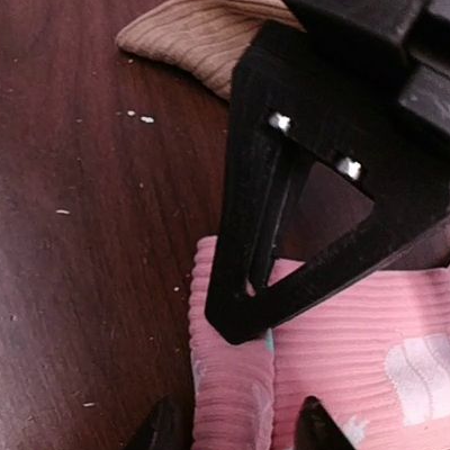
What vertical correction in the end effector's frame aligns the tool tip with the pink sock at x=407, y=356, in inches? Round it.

1 down

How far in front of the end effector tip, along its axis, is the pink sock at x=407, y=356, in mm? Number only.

40

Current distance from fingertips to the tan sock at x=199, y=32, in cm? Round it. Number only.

15

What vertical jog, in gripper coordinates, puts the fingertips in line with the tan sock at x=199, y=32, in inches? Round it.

4 up

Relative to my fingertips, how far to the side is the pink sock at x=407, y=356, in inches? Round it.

3 right

